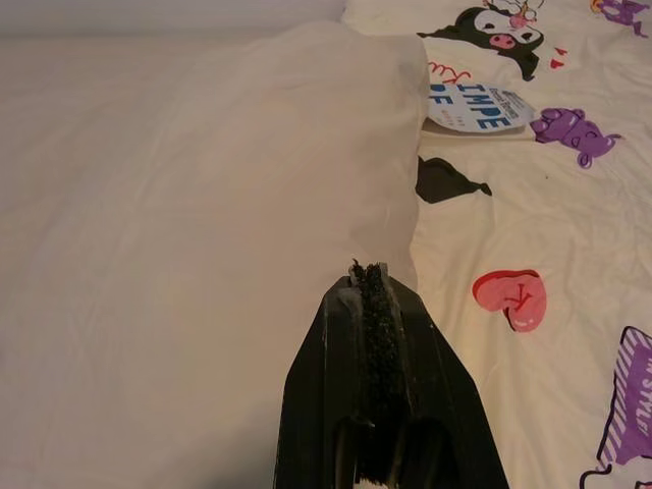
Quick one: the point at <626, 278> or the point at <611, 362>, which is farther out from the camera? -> point at <626, 278>
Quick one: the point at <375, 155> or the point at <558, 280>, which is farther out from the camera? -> point at <558, 280>
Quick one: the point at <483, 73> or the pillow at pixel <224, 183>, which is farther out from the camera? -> point at <483, 73>
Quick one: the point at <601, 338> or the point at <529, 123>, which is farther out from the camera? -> point at <529, 123>
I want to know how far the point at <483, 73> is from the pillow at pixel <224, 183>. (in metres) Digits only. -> 0.510
